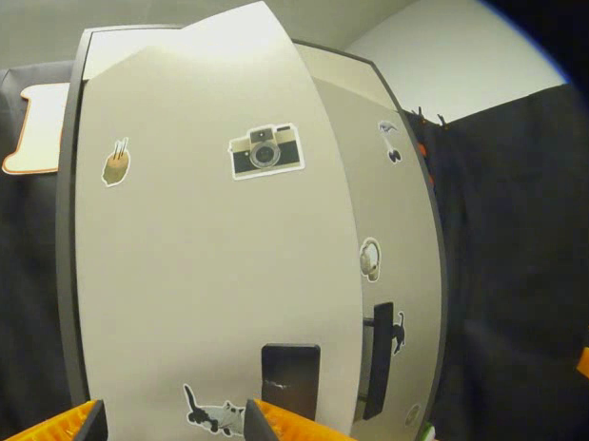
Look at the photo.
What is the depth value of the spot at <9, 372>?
0.34 m, roughly.
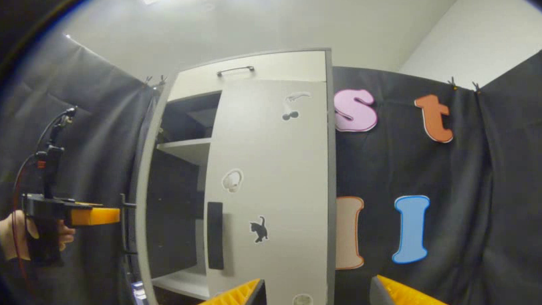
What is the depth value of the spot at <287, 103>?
0.50 m, roughly.
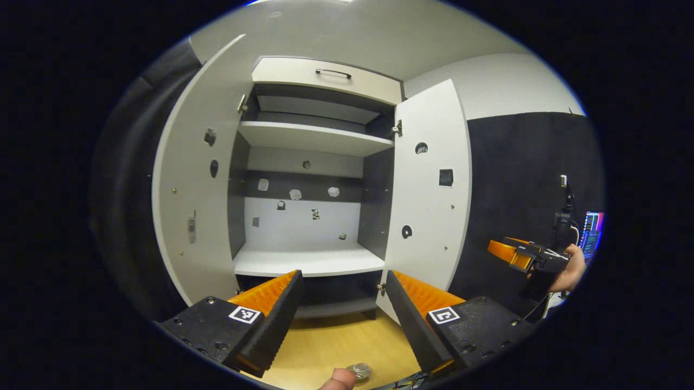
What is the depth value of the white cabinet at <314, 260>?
0.52 m, roughly.
